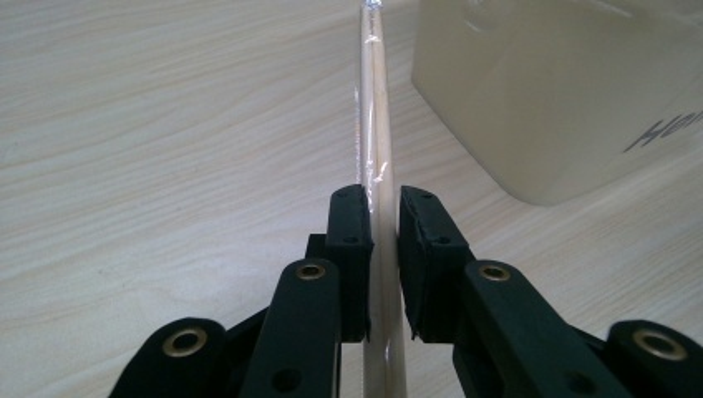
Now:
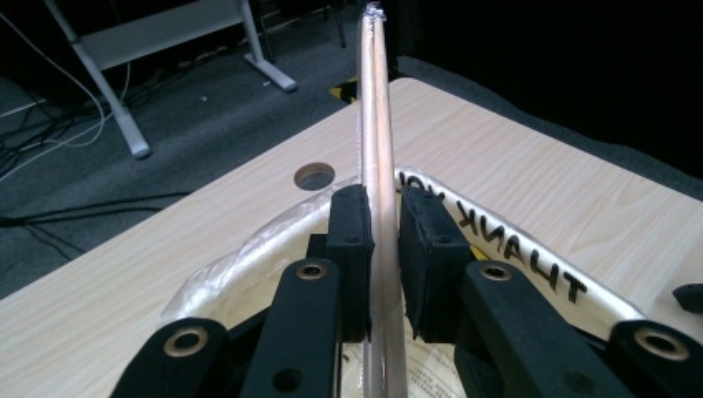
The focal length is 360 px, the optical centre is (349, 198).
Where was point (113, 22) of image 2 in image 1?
out of view
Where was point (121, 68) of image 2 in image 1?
out of view
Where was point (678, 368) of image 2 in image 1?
on the gripper
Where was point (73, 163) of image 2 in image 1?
out of view
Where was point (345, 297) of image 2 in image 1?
on the gripper
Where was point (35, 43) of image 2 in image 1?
out of view
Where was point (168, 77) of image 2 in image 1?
out of view
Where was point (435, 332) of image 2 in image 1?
on the gripper
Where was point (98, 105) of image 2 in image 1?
out of view
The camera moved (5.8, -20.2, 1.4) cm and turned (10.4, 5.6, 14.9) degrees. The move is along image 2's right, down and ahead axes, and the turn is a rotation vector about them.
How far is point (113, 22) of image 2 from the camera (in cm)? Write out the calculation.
Match in image 1: out of view, so can't triangulate
Estimated depth ≈ 149.6 cm
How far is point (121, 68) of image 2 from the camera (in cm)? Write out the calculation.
Match in image 1: out of view, so can't triangulate
Estimated depth ≈ 171.3 cm
